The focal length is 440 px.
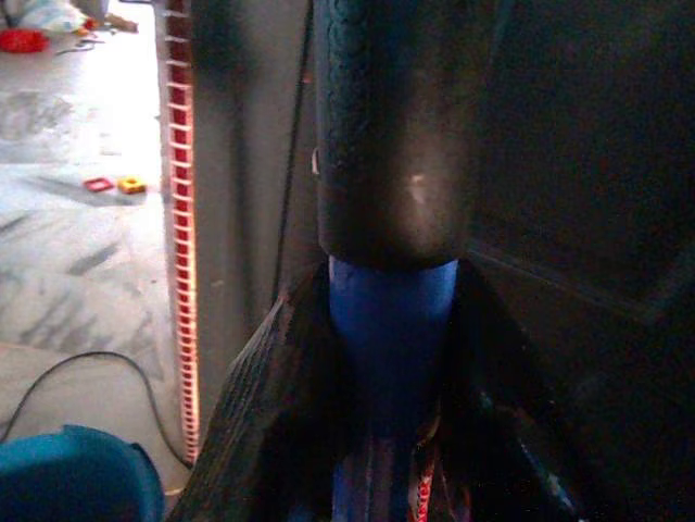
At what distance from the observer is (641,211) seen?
0.336 meters

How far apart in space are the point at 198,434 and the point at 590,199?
678mm

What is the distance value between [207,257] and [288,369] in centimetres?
48.0

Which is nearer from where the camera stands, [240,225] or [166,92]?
[166,92]

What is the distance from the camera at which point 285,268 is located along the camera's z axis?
51.6 cm

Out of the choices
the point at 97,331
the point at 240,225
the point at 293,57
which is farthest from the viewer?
the point at 97,331

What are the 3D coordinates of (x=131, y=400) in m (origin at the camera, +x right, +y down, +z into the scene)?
(-0.438, 0.292, 0.883)

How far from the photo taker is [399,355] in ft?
0.223

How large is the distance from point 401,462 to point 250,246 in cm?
45.4

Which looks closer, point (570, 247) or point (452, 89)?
point (452, 89)

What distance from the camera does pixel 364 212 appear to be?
60 mm

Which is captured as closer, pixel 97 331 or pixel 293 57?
pixel 293 57

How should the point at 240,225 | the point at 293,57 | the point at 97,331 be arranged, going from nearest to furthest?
1. the point at 293,57
2. the point at 240,225
3. the point at 97,331

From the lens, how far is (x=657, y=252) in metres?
0.345

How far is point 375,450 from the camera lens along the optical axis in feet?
0.255

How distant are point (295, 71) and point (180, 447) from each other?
73.4 cm

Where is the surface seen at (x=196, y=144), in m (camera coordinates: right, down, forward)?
(-0.148, -0.107, 0.423)

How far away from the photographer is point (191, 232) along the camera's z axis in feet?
1.599

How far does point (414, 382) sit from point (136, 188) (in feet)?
5.148

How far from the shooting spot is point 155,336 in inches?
39.81

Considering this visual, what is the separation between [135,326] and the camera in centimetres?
102.4

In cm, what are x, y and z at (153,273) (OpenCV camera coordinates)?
(-52.3, 4.8, 117.2)

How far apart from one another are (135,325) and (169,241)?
0.617 metres
